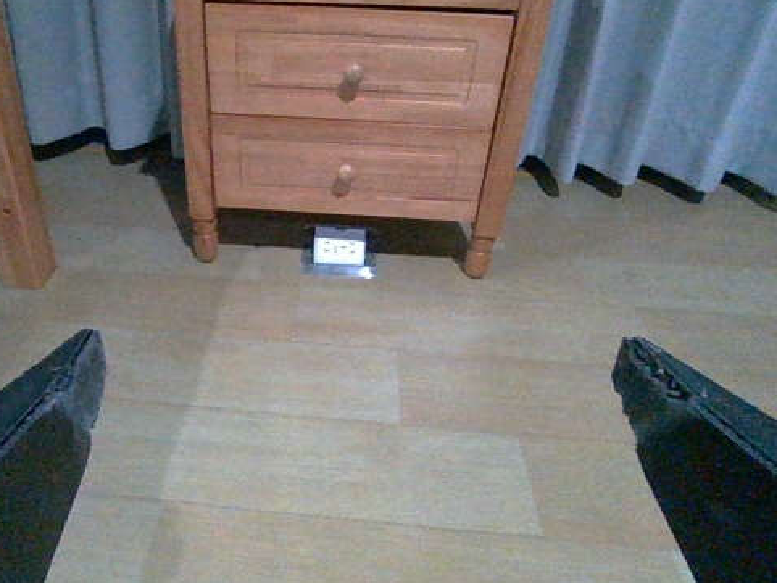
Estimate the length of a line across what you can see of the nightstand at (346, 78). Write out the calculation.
Actual size ≈ 43.6 cm
Edge pixels: (179, 69), (531, 90)
Size in pixels = √((531 − 179)² + (90 − 69)²) = 353 px
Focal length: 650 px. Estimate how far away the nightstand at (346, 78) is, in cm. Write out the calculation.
Depth = focal length × actual size / size in pixels = 650 × 43.6 / 353 = 80.3 cm
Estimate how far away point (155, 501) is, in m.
0.637
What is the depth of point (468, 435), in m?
0.716
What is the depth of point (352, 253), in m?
0.987
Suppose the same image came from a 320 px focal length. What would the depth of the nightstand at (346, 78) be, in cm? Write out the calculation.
Depth = focal length × actual size / size in pixels = 320 × 43.6 / 353 = 39.5 cm
